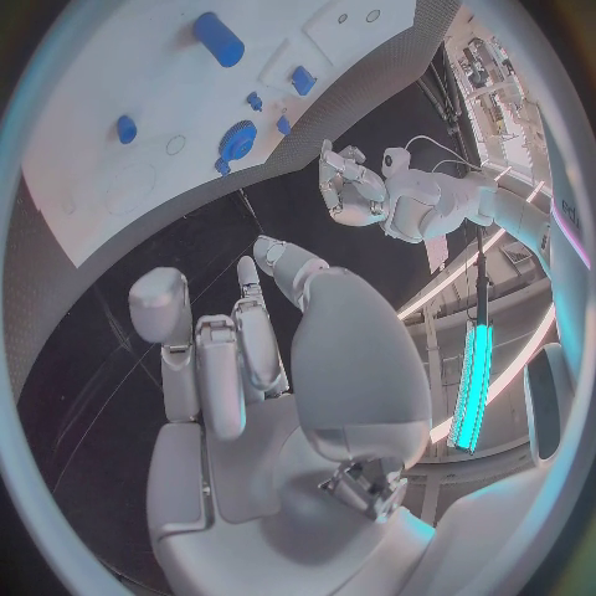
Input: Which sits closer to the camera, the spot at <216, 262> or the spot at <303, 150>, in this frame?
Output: The spot at <303, 150>
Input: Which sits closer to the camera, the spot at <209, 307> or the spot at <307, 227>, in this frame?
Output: The spot at <209, 307>
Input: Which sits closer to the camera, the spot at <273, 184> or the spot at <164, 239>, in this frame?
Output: The spot at <164, 239>
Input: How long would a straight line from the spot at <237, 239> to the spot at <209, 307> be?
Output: 347 millimetres
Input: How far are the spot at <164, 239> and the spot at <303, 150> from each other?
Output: 642 millimetres
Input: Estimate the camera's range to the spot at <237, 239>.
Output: 901 millimetres
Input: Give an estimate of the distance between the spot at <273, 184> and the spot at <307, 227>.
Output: 295 millimetres
